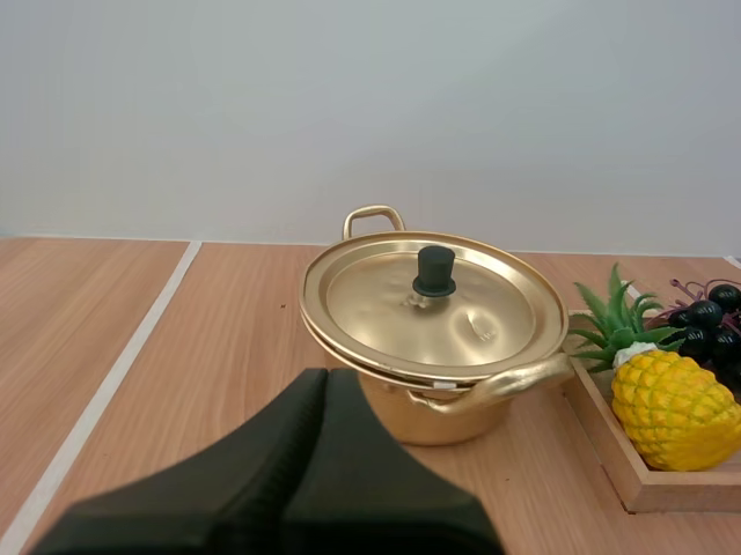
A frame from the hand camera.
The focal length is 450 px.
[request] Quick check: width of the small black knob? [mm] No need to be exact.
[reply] 21
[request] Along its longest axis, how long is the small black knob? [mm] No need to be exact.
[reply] 32
